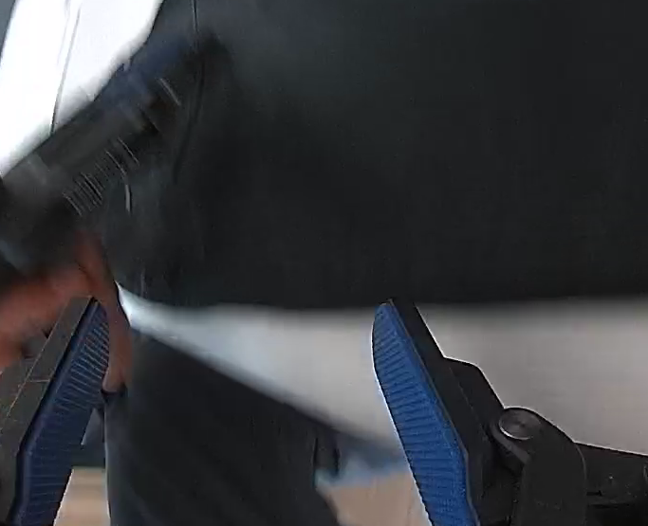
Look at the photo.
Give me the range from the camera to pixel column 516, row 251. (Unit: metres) 0.116 m
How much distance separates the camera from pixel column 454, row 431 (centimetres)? 8.0 cm
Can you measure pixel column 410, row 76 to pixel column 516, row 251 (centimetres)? 5.8 cm
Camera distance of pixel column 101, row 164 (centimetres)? 19.8 cm
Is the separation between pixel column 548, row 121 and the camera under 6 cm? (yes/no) No
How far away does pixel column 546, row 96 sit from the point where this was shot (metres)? 0.110 m
